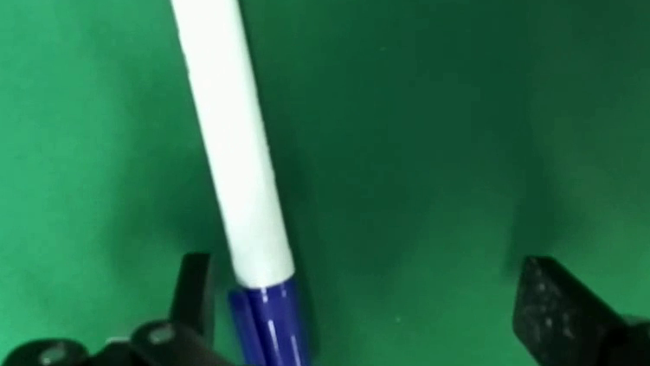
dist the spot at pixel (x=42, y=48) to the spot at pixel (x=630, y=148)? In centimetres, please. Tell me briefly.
About 15.7 centimeters, straight-line.
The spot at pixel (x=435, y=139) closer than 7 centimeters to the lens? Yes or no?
no
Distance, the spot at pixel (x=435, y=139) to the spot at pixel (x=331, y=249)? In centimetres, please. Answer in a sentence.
It comes to 4.1 centimeters.
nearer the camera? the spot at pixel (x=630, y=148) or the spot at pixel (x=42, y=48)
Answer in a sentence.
That's the spot at pixel (x=42, y=48).
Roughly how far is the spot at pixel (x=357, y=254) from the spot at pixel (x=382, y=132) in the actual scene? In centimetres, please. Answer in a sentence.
It's about 3.5 centimeters.
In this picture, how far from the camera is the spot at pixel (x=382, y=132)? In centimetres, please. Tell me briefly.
About 17.1 centimeters.
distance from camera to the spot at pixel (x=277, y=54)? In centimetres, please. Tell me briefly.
16.1 centimeters.
